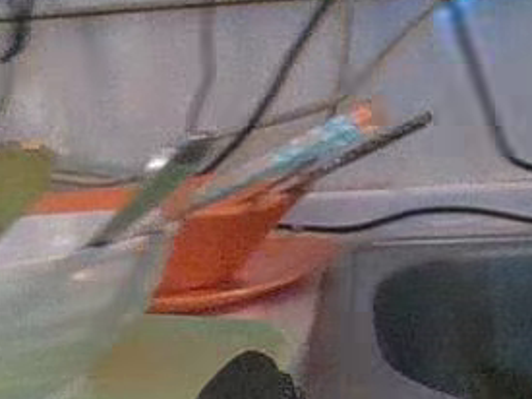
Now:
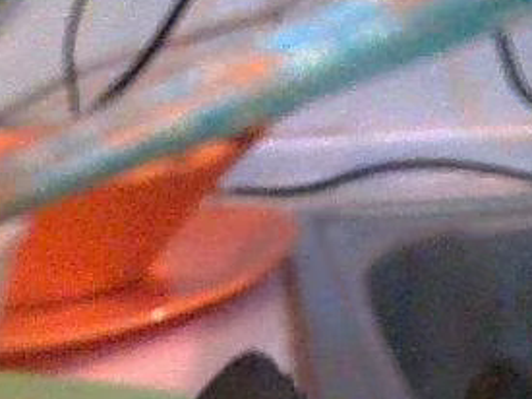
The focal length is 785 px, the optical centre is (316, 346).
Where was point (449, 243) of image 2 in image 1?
[451, 265]
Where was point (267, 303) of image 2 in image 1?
[306, 294]
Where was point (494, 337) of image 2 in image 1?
[486, 336]
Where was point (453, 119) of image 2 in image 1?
[469, 177]
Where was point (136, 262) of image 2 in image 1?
[225, 267]
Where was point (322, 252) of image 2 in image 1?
[353, 268]
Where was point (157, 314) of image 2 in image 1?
[234, 296]
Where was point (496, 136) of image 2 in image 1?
[501, 189]
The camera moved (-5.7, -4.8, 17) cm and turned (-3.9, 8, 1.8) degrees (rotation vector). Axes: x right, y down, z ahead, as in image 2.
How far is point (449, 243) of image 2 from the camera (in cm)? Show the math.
In image 1: (451, 265)
Lens distortion: small
With the camera's turn undone = (451, 265) rotated by (3.9, -8, -1.8) degrees = (337, 209)
Shift in x = 337 - 449 = -112 px
Pixels from centre = 337 - 316 = 21 px
Depth = (focal length × move right - pixels from centre × move ahead) / shift = (785 × (-5.7) - 21 × 17) / (-112) = (-4474.5 - 357) / (-112) = -4831.5 / (-112) = 43.1 cm
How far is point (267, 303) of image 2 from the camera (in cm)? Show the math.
In image 1: (306, 294)
Lens distortion: small
With the camera's turn undone = (306, 294) rotated by (3.9, -8, -1.8) degrees = (192, 241)
Shift in x = 192 - 267 = -75 px
Pixels from centre = 192 - 316 = -124 px
Depth = (focal length × move right - pixels from centre × move ahead) / shift = (785 × (-5.7) - (-124) × 17) / (-75) = (-4474.5 - (-2108)) / (-75) = -2366.5 / (-75) = 31.6 cm
